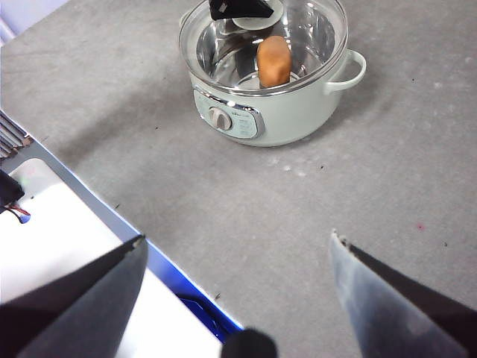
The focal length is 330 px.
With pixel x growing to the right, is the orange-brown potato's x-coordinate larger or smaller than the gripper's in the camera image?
Larger
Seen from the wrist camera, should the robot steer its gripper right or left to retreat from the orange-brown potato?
Left
